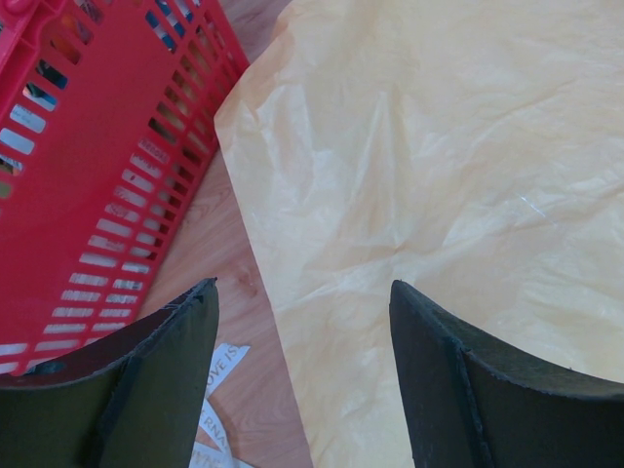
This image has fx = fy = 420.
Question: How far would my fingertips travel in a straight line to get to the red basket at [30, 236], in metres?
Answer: 0.230 metres

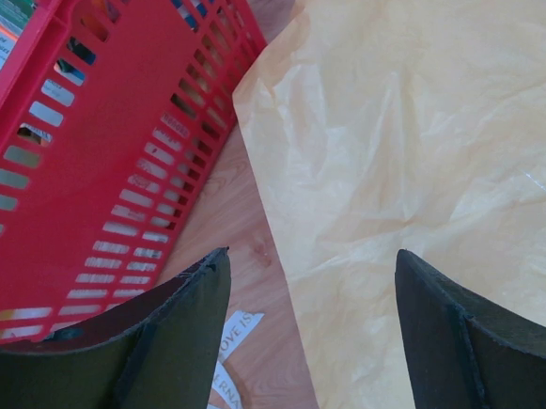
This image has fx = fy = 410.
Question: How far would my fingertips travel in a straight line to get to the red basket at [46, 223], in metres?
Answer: 0.231 metres

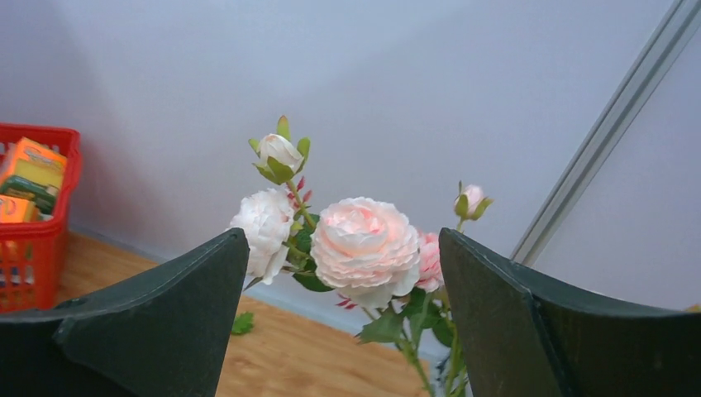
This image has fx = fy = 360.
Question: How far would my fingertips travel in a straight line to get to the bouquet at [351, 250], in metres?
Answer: 0.079 metres

